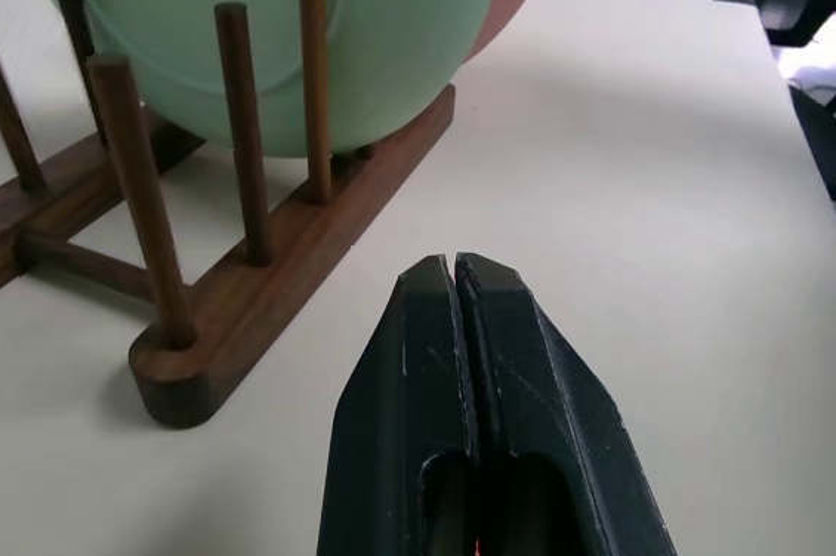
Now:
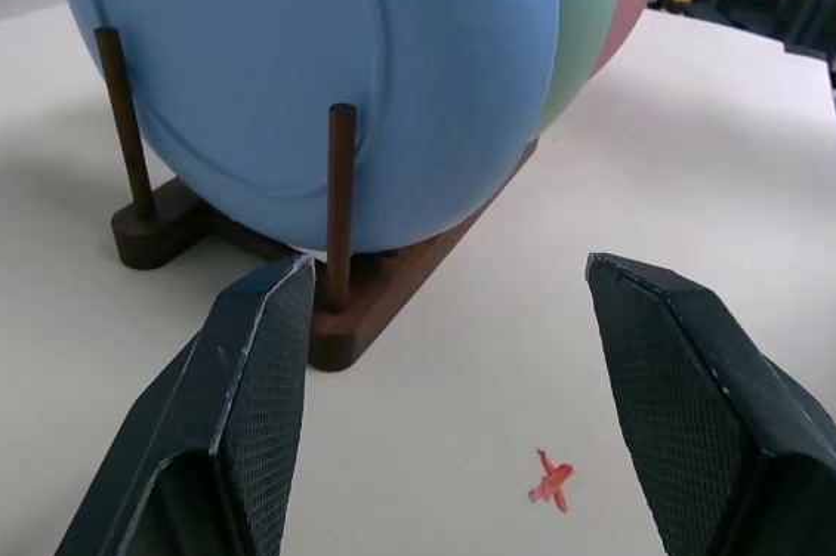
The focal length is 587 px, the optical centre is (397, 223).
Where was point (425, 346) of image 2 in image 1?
[314, 373]
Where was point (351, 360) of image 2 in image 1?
[212, 404]
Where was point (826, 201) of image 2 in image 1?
[775, 148]
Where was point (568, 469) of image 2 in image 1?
hidden
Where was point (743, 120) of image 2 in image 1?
[677, 71]
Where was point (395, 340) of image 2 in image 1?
[275, 370]
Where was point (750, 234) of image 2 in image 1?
[699, 192]
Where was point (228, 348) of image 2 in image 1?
on the gripper
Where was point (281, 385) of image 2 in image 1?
on the gripper
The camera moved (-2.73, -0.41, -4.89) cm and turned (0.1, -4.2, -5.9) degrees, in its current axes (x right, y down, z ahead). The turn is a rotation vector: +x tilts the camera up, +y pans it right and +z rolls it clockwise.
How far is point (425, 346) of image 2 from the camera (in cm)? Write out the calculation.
In image 1: (314, 373)
Lens distortion: small
With the camera's turn undone = (314, 373) rotated by (-0.1, 4.2, 5.9) degrees = (343, 366)
Shift in x = 343 - 425 = -82 px
Pixels from centre = 343 - 397 = -54 px
Depth = (focal length * move right - pixels from centre * move ahead) / shift = (587 * (-2.73) - (-54) * (-4.89)) / (-82) = (-1602.51 - 264.06) / (-82) = -1866.57 / (-82) = 22.8 cm
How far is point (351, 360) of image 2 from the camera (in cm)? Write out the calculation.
In image 1: (212, 404)
Lens distortion: small
With the camera's turn undone = (212, 404) rotated by (-0.1, 4.2, 5.9) degrees = (241, 384)
Shift in x = 241 - 351 = -110 px
Pixels from centre = 241 - 397 = -156 px
Depth = (focal length * move right - pixels from centre * move ahead) / shift = (587 * (-2.73) - (-156) * (-4.89)) / (-110) = (-1602.51 - 762.84) / (-110) = -2365.35 / (-110) = 21.5 cm
